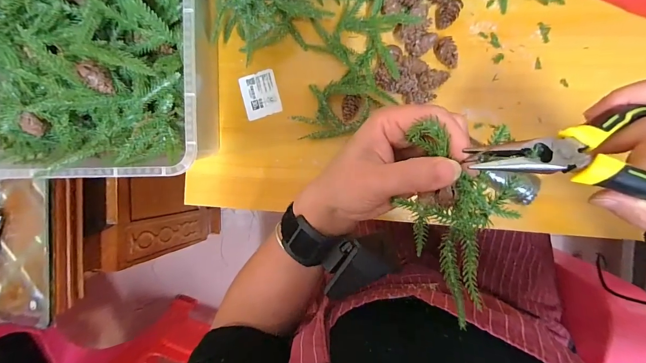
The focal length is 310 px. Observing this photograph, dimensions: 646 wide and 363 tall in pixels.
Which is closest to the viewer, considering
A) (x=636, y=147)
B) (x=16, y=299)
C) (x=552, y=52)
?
(x=636, y=147)

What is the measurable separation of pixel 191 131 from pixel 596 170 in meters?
0.296

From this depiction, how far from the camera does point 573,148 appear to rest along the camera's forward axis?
17.0cm

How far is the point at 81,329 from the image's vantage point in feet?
3.499

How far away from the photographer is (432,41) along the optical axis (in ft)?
1.200

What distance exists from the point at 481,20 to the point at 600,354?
0.425m

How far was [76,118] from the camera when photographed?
13.99 inches

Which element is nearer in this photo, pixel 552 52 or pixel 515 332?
pixel 515 332

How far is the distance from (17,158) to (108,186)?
0.756ft

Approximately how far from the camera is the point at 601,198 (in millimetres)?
184

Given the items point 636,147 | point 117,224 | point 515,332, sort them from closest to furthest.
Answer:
point 636,147
point 515,332
point 117,224

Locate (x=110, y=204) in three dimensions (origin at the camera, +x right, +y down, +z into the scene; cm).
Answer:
(-39.2, 4.3, 59.1)

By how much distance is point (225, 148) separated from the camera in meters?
0.431

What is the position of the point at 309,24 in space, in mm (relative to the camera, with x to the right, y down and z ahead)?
(-17, -201, 403)

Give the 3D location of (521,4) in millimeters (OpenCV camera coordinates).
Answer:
(233, -207, 365)

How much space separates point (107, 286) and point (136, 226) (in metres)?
0.666

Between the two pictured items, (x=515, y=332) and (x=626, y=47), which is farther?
(x=626, y=47)

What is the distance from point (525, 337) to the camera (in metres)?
0.226

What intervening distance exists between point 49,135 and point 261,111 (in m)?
0.240

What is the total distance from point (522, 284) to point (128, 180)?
2.258ft

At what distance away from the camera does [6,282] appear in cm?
47.1

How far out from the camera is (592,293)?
38.2 centimetres

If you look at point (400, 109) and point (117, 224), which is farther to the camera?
point (117, 224)
